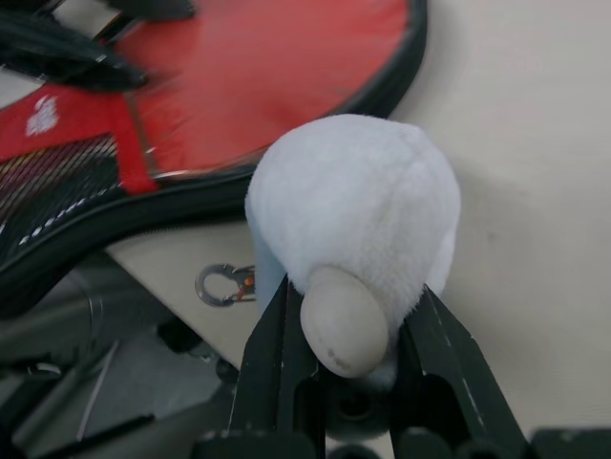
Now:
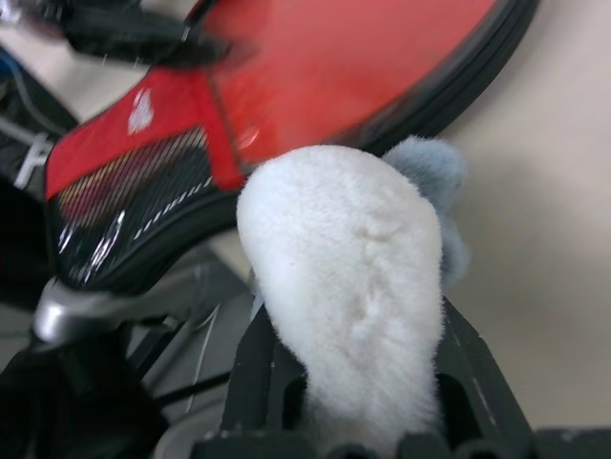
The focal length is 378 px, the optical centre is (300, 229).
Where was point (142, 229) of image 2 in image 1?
[30, 236]
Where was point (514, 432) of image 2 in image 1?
on the gripper
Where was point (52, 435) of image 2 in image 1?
out of view
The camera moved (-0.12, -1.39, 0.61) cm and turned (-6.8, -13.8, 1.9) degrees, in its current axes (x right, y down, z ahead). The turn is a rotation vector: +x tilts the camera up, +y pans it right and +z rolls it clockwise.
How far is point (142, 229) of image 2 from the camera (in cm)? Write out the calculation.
Match in image 1: (30, 236)
Lens distortion: small
With the camera's turn undone = (30, 236) rotated by (6.8, 13.8, -1.9) degrees = (148, 199)
Shift in y = 199 - 229 = -30 px
Pixels from centre = 199 - 229 = -30 px
Depth = (focal length · move down - pixels from centre · move ahead) / shift = (378 · (-1.39) - (-30) · 0.61) / (-30) = (-525.42 - (-18.3)) / (-30) = -507.12 / (-30) = 16.9 cm
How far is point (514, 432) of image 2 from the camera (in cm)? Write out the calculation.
Match in image 1: it moves with the camera, so can't triangulate
Estimated depth ≈ 5.5 cm
